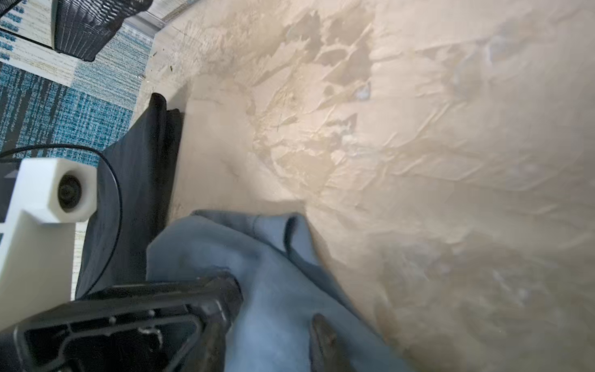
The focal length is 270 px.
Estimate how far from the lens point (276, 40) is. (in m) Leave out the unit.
0.189

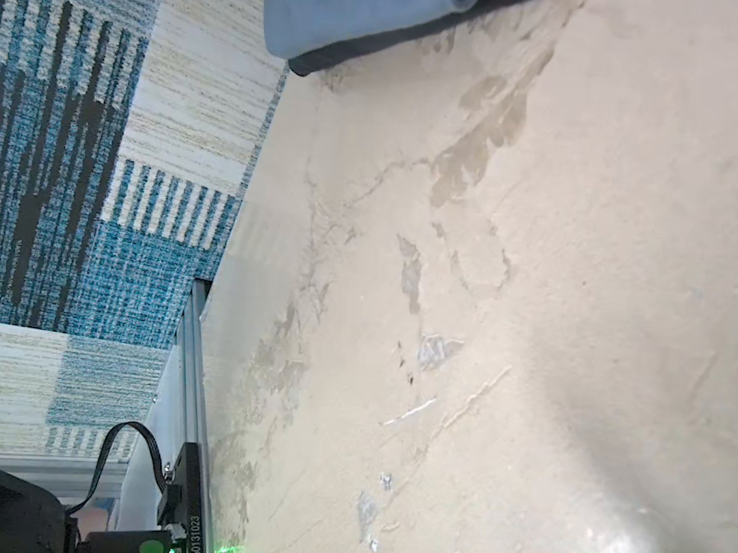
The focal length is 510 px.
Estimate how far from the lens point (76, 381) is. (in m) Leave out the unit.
0.683

